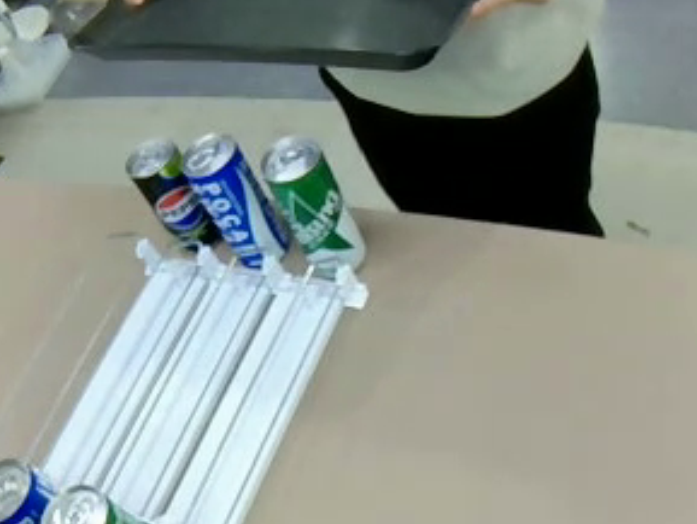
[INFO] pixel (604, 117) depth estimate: 2.101 m.
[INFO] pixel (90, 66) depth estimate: 3.023 m.
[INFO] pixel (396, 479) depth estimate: 0.635 m.
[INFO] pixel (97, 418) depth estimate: 0.756 m.
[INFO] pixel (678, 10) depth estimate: 2.287 m.
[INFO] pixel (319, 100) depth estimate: 2.445 m.
